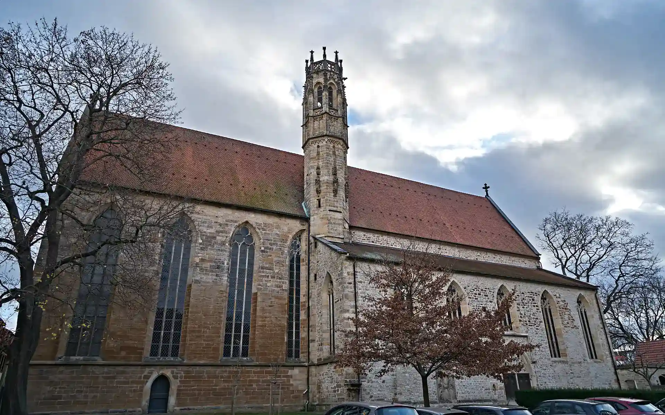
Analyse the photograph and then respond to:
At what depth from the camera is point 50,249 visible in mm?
11547

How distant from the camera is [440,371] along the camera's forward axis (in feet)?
43.1

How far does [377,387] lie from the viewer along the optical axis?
14.8m

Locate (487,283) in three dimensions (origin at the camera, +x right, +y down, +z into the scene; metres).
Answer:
(7.24, 3.54, 19.80)

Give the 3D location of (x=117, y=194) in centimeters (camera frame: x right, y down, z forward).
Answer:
(-694, -43, 1374)

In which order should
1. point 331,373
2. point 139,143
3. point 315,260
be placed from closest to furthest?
point 139,143
point 331,373
point 315,260

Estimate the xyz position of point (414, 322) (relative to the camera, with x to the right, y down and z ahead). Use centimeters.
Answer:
(243, 339, 1257)

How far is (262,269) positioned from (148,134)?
6860mm

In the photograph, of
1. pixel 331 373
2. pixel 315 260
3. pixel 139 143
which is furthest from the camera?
pixel 315 260

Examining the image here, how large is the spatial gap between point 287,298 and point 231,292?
2366 millimetres

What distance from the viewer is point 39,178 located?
436 inches

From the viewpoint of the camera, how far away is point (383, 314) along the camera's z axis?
13203mm

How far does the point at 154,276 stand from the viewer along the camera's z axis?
1541 centimetres

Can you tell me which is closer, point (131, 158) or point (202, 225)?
point (131, 158)

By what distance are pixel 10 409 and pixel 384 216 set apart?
16.7 meters

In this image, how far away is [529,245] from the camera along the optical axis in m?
26.7

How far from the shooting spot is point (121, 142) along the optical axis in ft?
41.5

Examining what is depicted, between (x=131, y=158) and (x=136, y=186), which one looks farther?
(x=136, y=186)

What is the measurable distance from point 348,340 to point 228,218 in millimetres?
7248

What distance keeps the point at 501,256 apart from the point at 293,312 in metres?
13.3

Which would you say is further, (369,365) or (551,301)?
(551,301)

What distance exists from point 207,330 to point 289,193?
779 centimetres

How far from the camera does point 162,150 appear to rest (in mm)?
14656
